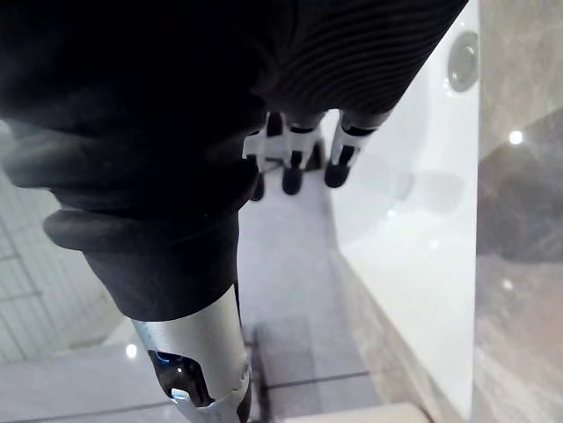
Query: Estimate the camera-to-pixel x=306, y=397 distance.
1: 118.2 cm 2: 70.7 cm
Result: 2: 70.7 cm
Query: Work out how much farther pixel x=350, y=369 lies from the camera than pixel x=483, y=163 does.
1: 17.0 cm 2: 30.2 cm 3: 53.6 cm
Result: 3: 53.6 cm
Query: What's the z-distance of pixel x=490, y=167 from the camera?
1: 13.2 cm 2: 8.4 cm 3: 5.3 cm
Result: 1: 13.2 cm
